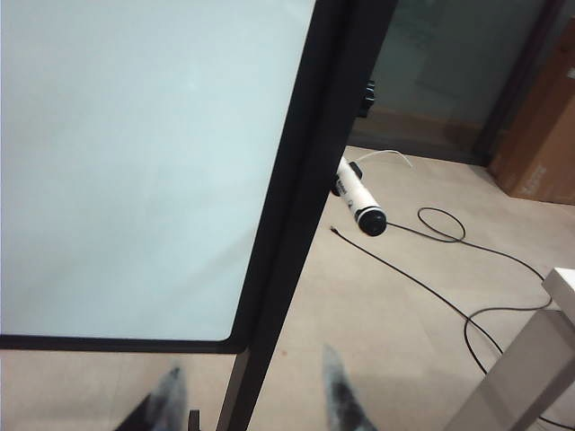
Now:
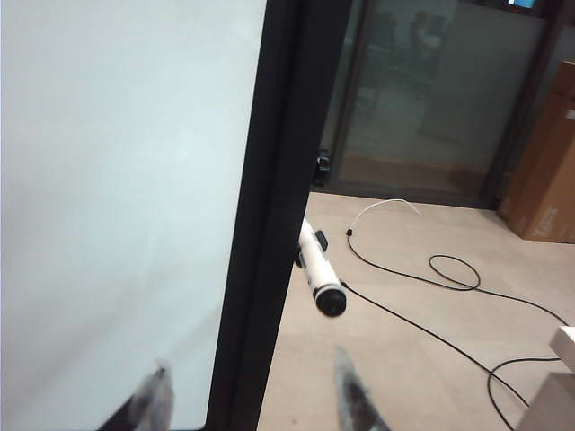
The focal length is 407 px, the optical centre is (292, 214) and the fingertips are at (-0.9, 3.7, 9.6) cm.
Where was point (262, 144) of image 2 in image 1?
[315, 68]
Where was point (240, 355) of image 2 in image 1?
[269, 275]
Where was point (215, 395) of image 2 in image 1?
[241, 312]
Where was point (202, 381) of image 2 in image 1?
[230, 298]
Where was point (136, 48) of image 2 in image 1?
out of view
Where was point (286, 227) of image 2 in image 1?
[329, 154]
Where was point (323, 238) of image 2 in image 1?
[357, 168]
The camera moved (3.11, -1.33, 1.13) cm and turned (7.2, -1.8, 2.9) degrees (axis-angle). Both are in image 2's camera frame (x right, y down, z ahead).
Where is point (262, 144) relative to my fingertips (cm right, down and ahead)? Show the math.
Match in image 1: (315, 68)
Lens distortion: small
With the camera's turn undone = (315, 68) rotated by (-7.2, 1.8, -2.9) degrees = (321, 122)
Shift in x = 321 - 262 = 59 px
Pixels from centre = 321 - 292 = 29 px
Depth = (focal length * move right - pixels from centre * move ahead) / shift = (407 * 3.11 - 29 * 1.13) / 59 = (1265.77 - 32.77) / 59 = 1233 / 59 = 20.9 cm
Right of the camera = (x - centre x) * depth / focal length = (262 - 292) * 20.9 / 407 = -1.5 cm
Down from the camera = (y - centre y) * depth / focal length = (144 - 214) * 20.9 / 407 = -3.6 cm
From the fingertips = (right, down, depth) - fingertips = (-1.5, -3.6, 20.9) - (-0.9, 3.7, 9.6) = (-0.6, -7.3, 11.3) cm
Between the fingers? no
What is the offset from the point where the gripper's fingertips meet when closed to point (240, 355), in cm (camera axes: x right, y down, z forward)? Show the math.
Match in image 1: (269, 275)
Lens distortion: small
With the camera's turn undone = (269, 275) rotated by (-7.2, 1.8, -2.9) degrees = (286, 329)
Shift in x = 286 - 240 = 46 px
Pixels from centre = 286 - 292 = -6 px
Depth = (focal length * move right - pixels from centre * move ahead) / shift = (407 * 3.11 - (-6) * 1.13) / 46 = (1265.77 - (-6.78)) / 46 = 1272.55 / 46 = 27.7 cm
Right of the camera = (x - centre x) * depth / focal length = (240 - 292) * 27.7 / 407 = -3.5 cm
Down from the camera = (y - centre y) * depth / focal length = (355 - 214) * 27.7 / 407 = 9.6 cm
From the fingertips = (right, down, depth) - fingertips = (-3.5, 9.6, 27.7) - (-0.9, 3.7, 9.6) = (-2.6, 5.9, 18.1) cm
Between the fingers? no
